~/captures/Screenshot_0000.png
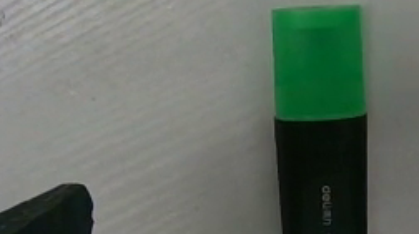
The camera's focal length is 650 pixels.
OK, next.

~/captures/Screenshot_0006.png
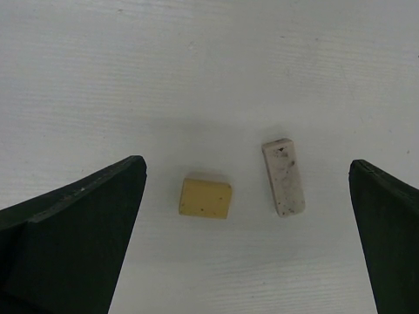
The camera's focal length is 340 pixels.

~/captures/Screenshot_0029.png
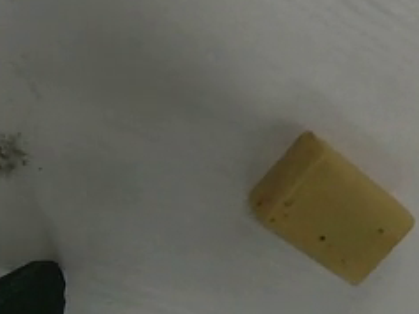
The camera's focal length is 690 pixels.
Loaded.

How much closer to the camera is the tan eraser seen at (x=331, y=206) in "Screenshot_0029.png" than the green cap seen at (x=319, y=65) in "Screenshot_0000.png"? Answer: 35 mm
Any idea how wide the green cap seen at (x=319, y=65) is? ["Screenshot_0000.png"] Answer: 26 mm
